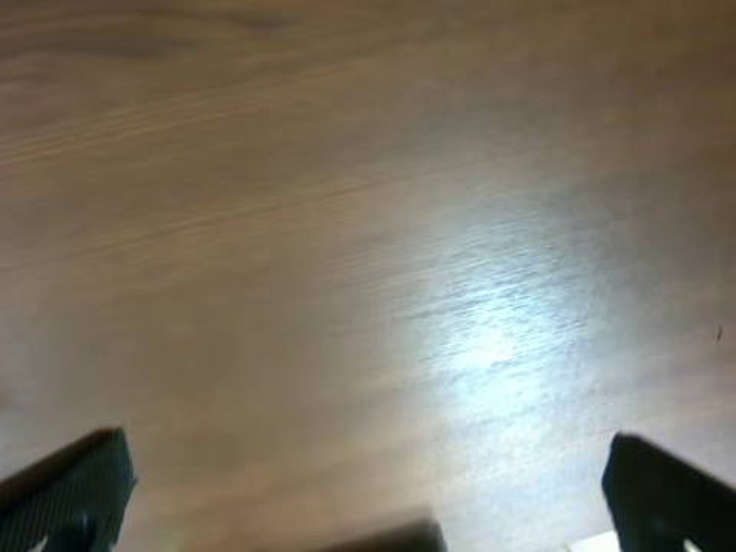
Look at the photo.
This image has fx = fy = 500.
Distance of the point at (431, 223) relative to the point at (0, 255) in centimetres? No need to be exact. Tell me briefly.
About 20 centimetres apart.
Distance of the point at (391, 359) relative to the point at (568, 183) in centimetres? No need to be exact. Tell me briefly.
About 13 centimetres apart.
Distance of the point at (566, 86) relative to the point at (451, 414) in centimetres? No need to be exact. Tell me briefly.
About 19 centimetres apart.
Is the point at (566, 86) nearer to the camera than the point at (451, 414), or the other way round? Tell me briefly.
The point at (566, 86) sits closer.
Give the depth of the point at (0, 255) relative to the camera. Report lengths in centimetres. No need to be exact. Tell me briefly.
Around 22 centimetres.
Depth check: is the point at (391, 359) in front of the point at (212, 189) from the camera's point of view? Return a boolean.
false
Check whether the distance from the camera to the point at (431, 223) exceeds 40 centimetres. Return a boolean.
false
